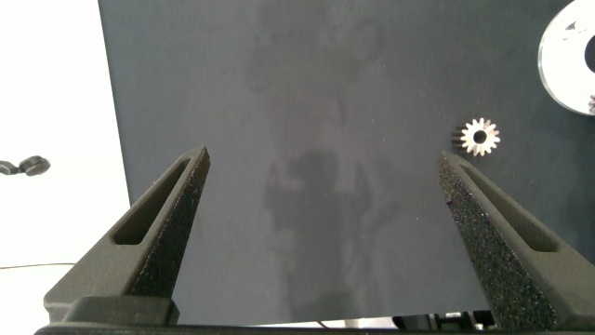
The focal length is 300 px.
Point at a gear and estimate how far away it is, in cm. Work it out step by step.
Location: (476, 139)
Opposite edges: (460, 126), (496, 146)
Size in the image = sqrt((496 - 460)^2 + (146 - 126)^2) = 41 px
Actual size ≈ 4.5 cm
Depth = focal length * actual size / size in the image = 300 * 4.5 / 41 = 32.9 cm
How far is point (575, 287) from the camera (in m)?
0.07
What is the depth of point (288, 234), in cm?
38.9
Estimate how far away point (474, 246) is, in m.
0.10
